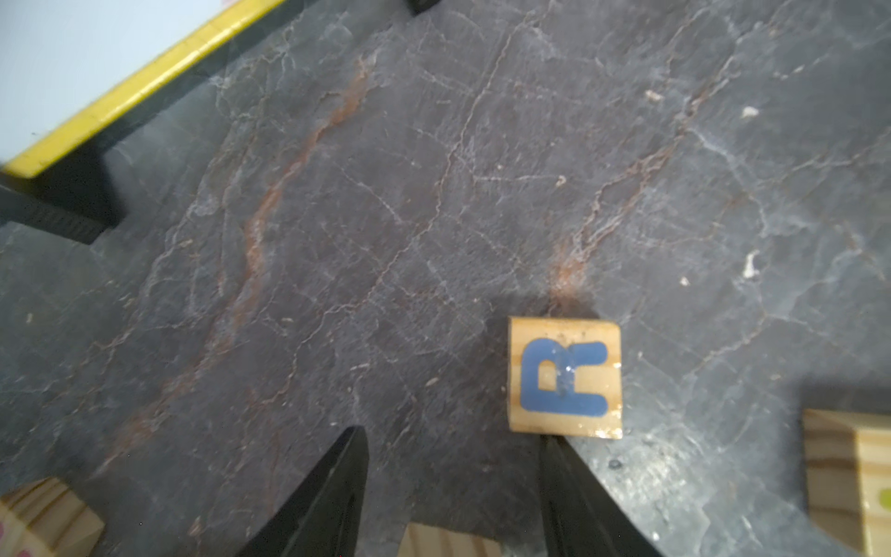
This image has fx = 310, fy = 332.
If the frame were rotated by one half-turn, where would the cube near (425, 540) sit relative to the block near (564, 376), left or right? right
Which edge should a side-to-side scan start from, left or right, if the block near (564, 376) is meant to come ahead of the cube near (425, 540)? right
A caption banner slides in from one edge of the photo. From which edge, bottom or top, must it come to cover the block near (564, 376) before the cube near (425, 540)? top
If this image were a map with north pointing up, which of the cube near (425, 540) or the block near (564, 376) would lie further north? the block
